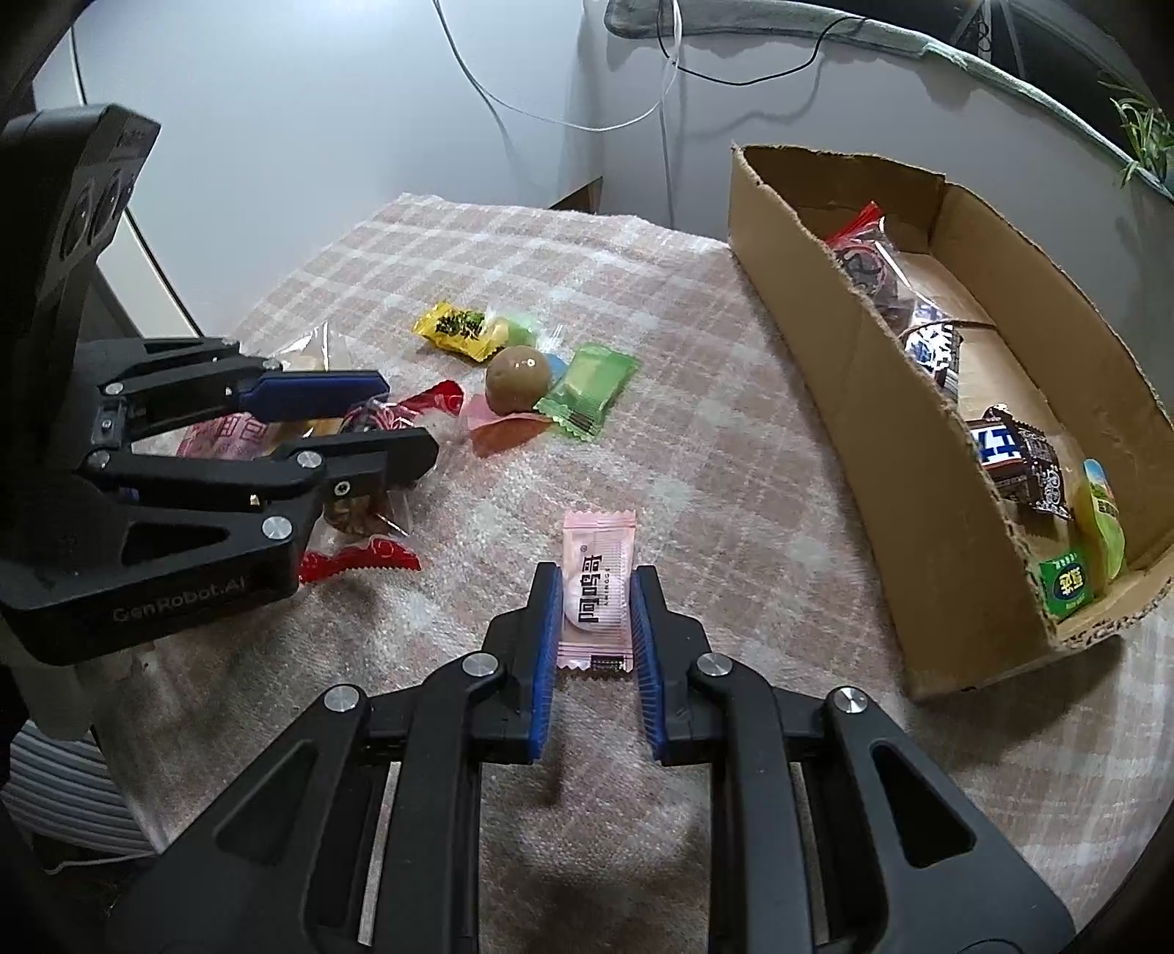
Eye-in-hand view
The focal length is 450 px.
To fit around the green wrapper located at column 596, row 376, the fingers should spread 21 mm.
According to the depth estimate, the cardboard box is 78 mm from the camera.
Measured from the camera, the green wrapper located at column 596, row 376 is 171 mm away.
